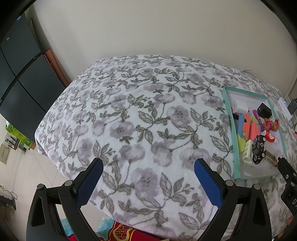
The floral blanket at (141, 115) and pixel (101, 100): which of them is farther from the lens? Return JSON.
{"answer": "pixel (101, 100)"}
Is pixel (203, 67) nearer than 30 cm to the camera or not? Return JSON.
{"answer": false}
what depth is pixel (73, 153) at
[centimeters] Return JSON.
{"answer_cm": 30.0}
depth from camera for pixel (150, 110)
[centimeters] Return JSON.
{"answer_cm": 33.6}
